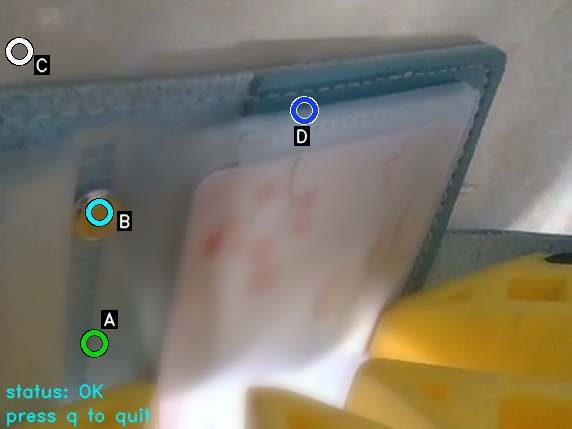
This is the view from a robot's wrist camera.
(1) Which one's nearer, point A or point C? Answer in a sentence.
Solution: Point C is closest.
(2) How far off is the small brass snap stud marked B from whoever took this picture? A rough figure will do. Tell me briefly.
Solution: Close to 3 inches.
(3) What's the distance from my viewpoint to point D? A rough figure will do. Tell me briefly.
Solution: Around 3 inches.
